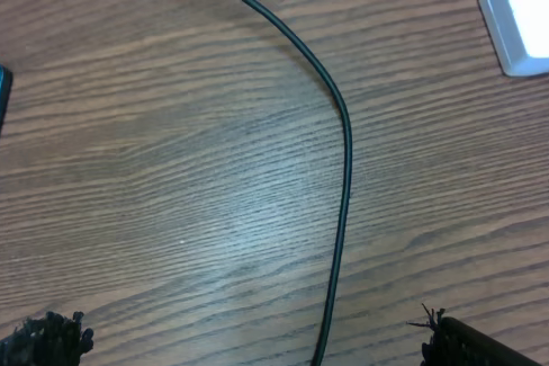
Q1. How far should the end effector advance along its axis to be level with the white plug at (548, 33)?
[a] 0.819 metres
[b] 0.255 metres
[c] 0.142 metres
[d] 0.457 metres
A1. c

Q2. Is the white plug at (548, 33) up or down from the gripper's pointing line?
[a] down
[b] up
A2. b

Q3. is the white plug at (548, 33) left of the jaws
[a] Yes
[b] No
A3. b

